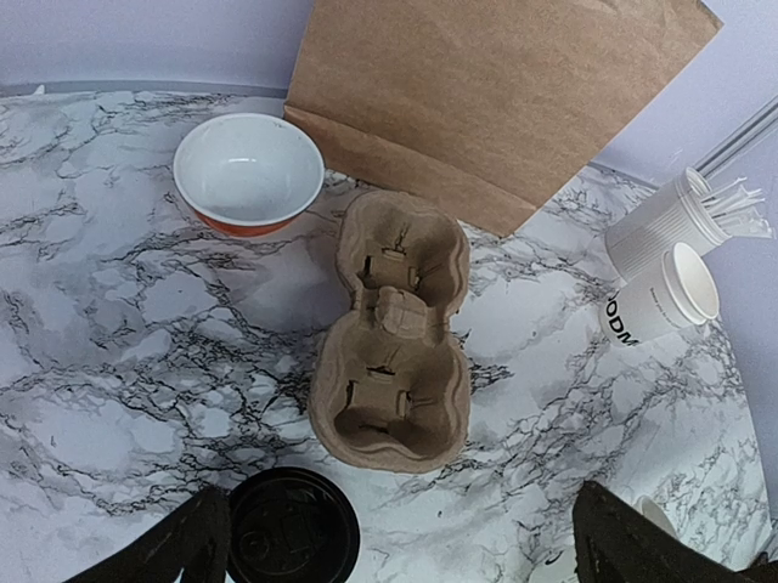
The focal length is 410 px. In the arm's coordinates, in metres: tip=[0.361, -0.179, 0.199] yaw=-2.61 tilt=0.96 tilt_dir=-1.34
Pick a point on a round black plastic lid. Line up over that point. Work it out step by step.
Round black plastic lid: at (291, 528)
Going straight down, the gripper lands at: (299, 497)
Gap right in the image ≈ -0.003 m
Gap up in the image ≈ -0.021 m
Image right, in the arm's axes = (cos(yaw), sin(yaw)) = (cos(-2.61), sin(-2.61)) = (-0.862, -0.507)
Image up, in the arm's axes = (-sin(yaw), cos(yaw)) = (0.507, -0.862)
Move = gap right · image right + gap up · image up = -0.003 · (-0.862, -0.507) + (-0.021) · (0.507, -0.862) = (-0.008, 0.020) m
Goal = tip + move = (0.361, -0.179) + (-0.008, 0.020) = (0.353, -0.159) m
Length of the move = √((-0.008)² + 0.020²) = 0.022 m
Lined up already (within 0.02 m)? 0.022 ≥ 0.02, so no
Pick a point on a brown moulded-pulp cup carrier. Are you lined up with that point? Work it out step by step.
Brown moulded-pulp cup carrier: at (392, 352)
Going straight down, the gripper lands at: (299, 497)
Gap right in the image ≈ 0.062 m
Gap up in the image ≈ 0.103 m
Image right, in the arm's axes = (cos(yaw), sin(yaw)) = (cos(-2.61), sin(-2.61)) = (-0.862, -0.507)
Image up, in the arm's axes = (-sin(yaw), cos(yaw)) = (0.507, -0.862)
Move = gap right · image right + gap up · image up = 0.062 · (-0.862, -0.507) + 0.103 · (0.507, -0.862) = (-0.001, -0.120) m
Goal = tip + move = (0.361, -0.179) + (-0.001, -0.120) = (0.360, -0.299) m
Length of the move = √((-0.001)² + (-0.120)²) = 0.120 m
Lined up (within 0.02 m)? 0.120 ≥ 0.02, so no
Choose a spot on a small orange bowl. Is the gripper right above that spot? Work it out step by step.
Small orange bowl: at (247, 173)
Going straight down, the gripper lands at: (299, 497)
Gap right in the image ≈ -0.065 m
Gap up in the image ≈ 0.248 m
Image right, in the arm's axes = (cos(yaw), sin(yaw)) = (cos(-2.61), sin(-2.61)) = (-0.862, -0.507)
Image up, in the arm's axes = (-sin(yaw), cos(yaw)) = (0.507, -0.862)
Move = gap right · image right + gap up · image up = -0.065 · (-0.862, -0.507) + 0.248 · (0.507, -0.862) = (0.182, -0.181) m
Goal = tip + move = (0.361, -0.179) + (0.182, -0.181) = (0.543, -0.360) m
Length of the move = √(0.182² + (-0.181)²) = 0.257 m
Lined up (within 0.02 m)? 0.257 ≥ 0.02, so no
